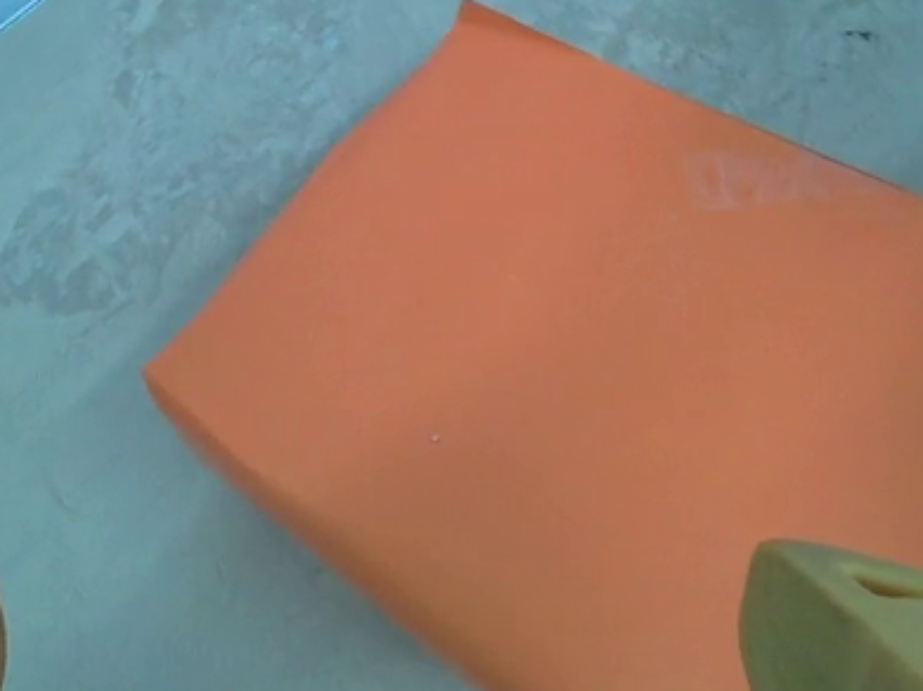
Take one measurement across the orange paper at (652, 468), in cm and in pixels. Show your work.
Physical size ≈ 15.1 cm
Edge pixels: (476, 679), (889, 186)
Size in the image = sqrt((889 - 476)^2 + (679 - 186)^2) = 643 px
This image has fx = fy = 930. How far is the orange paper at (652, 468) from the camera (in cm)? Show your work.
Depth = focal length * physical size / size in the image = 930 * 15.1 / 643 = 21.8 cm
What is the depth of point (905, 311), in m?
0.208
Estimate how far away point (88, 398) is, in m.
0.334
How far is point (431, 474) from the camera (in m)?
0.212
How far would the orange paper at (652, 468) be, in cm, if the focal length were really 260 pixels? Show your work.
Depth = focal length * physical size / size in the image = 260 * 15.1 / 643 = 6.1 cm
